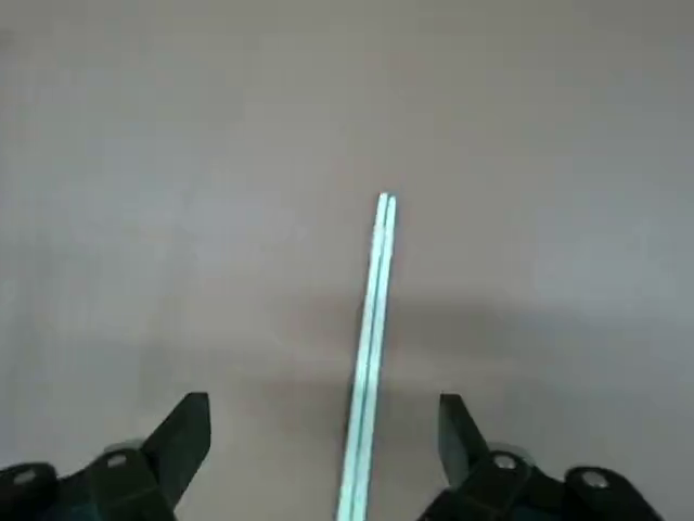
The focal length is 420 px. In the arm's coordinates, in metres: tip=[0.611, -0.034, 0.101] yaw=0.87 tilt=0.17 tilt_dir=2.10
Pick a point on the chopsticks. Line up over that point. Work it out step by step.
Chopsticks: pixel (369, 348)
Where the gripper would land: (328, 355)
Gap right in the picture ≈ 0.024 m
Gap up in the picture ≈ 0.004 m
Picture right, in the arm's axes = (cos(yaw), sin(yaw)) = (cos(0.87), sin(0.87)) = (0.645, 0.764)
Picture up, in the arm's axes = (-sin(yaw), cos(yaw)) = (-0.764, 0.645)
Move = gap right × picture right + gap up × picture up = 0.024 × (0.645, 0.764) + 0.004 × (-0.764, 0.645) = (0.012, 0.021) m
New position = tip + move = (0.611, -0.034) + (0.012, 0.021) = (0.623, -0.013) m
Length of the move = √(0.012² + 0.021²) = 0.024 m
Already lined up (within 0.02 m)? 0.024 ≥ 0.02, so no
